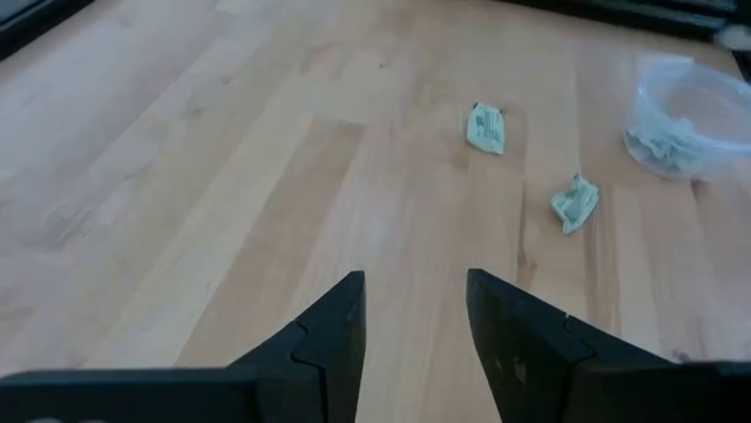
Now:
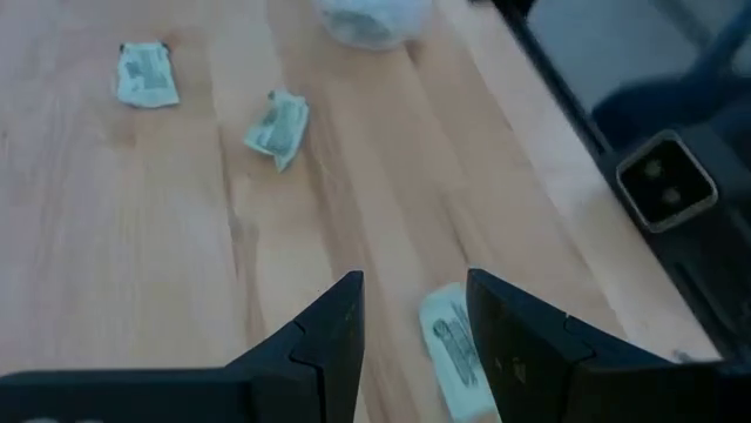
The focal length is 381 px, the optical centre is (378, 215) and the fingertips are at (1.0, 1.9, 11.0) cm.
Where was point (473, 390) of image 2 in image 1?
out of view
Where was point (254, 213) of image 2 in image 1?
[536, 253]
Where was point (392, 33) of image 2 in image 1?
[681, 168]
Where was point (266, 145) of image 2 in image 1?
[564, 211]
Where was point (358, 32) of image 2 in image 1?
[651, 158]
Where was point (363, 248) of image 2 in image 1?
[616, 315]
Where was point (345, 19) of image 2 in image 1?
[643, 144]
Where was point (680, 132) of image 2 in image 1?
out of view
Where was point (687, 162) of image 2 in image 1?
out of view
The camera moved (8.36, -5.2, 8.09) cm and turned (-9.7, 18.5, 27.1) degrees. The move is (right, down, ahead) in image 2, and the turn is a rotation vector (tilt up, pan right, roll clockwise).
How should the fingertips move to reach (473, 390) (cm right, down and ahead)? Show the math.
Match in image 1: out of view, so can't triangulate
Depth by eye ≈ 17.8 cm
Right of the camera = (x − centre x) × depth / focal length = (473 − 378) × 17.8 / 381 = 4.4 cm
Down from the camera = (y − centre y) × depth / focal length = (390 − 215) × 17.8 / 381 = 8.2 cm
From the fingertips = (right, down, depth) − fingertips = (4.4, 8.2, 17.8) − (1.0, 1.9, 11.0) = (3.4, 6.3, 6.8) cm
Is that point where the fingertips would close? no
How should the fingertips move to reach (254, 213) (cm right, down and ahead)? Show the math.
Match in image 1: (536, 253)
Lens distortion: small
Corrected for the turn = (536, 253) rotated by (9.7, -18.5, -27.1) degrees = (395, 146)
Disparity in x = 395 − 254 = 141 px
Pixels from centre = 395 − 378 = 17 px
Depth = (focal length × move right − pixels from centre × move ahead) / disparity = (381 × 8.36 − 17 × 8.09) / 141 = (3185.16 − 137.53) / 141 = 3047.63 / 141 = 21.6 cm
Right of the camera = (x − centre x) × depth / focal length = (254 − 378) × 21.6 / 381 = -7.0 cm
Down from the camera = (y − centre y) × depth / focal length = (213 − 215) × 21.6 / 381 = -0.1 cm
From the fingertips = (right, down, depth) − fingertips = (-7.0, -0.1, 21.6) − (1.0, 1.9, 11.0) = (-8.0, -2.0, 10.6) cm
Is that point where the fingertips would close? no
